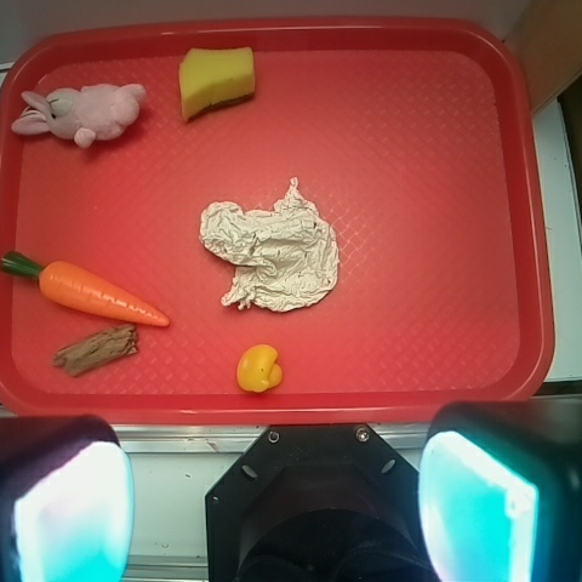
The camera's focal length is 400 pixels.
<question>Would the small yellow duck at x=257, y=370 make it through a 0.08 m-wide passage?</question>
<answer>Yes</answer>
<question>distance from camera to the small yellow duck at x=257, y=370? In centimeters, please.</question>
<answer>26.4 cm</answer>
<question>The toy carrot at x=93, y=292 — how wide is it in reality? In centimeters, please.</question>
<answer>2.8 cm</answer>
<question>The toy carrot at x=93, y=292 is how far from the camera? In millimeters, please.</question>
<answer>281 mm</answer>
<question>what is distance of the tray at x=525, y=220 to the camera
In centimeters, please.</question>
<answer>27.9 cm</answer>
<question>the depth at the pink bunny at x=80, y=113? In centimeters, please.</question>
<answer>28.5 cm</answer>
